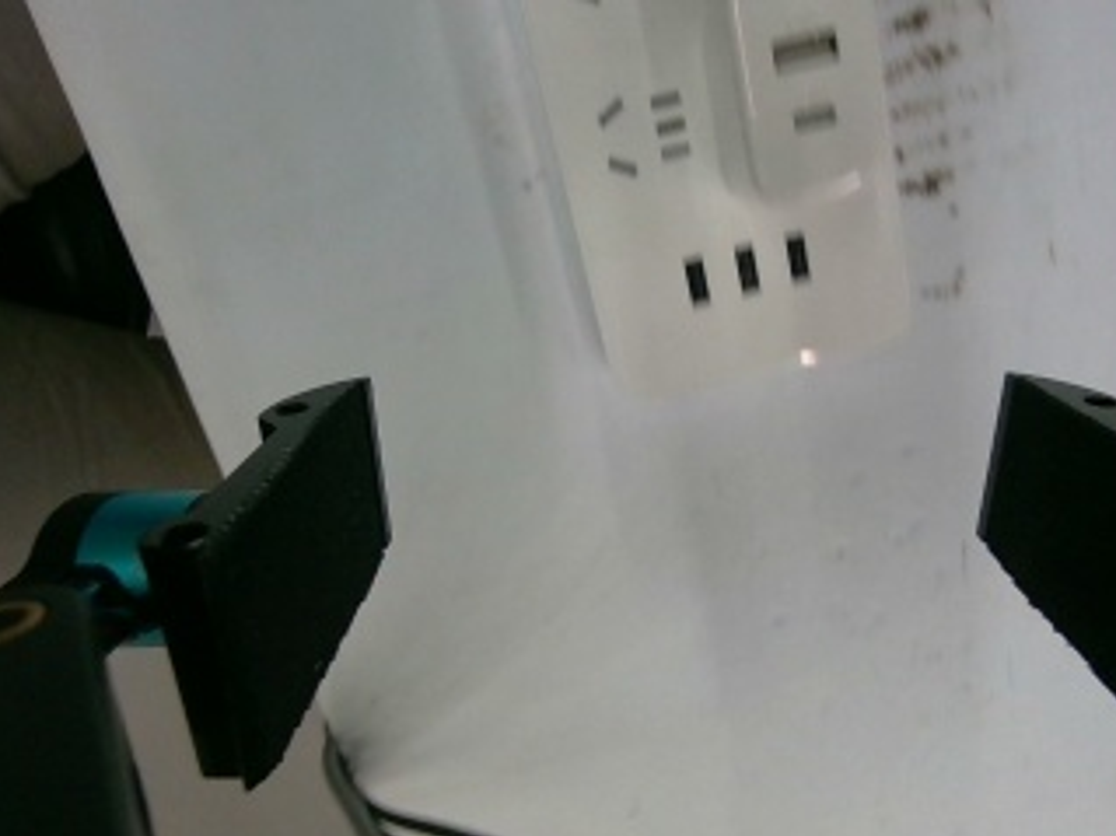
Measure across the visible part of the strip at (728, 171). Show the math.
Actual size ≈ 8.5 cm
Opposite edges: (569, 203), (888, 139)
Apparent size = √((888 − 569)² + (203 − 139)²) = 325 px
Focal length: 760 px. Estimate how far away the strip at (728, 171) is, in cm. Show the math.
Depth = focal length × actual size / apparent size = 760 × 8.5 / 325 = 19.9 cm
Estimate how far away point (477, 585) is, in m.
0.264
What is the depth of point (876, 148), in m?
0.198
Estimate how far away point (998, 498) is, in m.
0.109
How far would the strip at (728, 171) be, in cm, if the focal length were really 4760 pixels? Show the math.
Depth = focal length × actual size / apparent size = 4760 × 8.5 / 325 = 124.5 cm
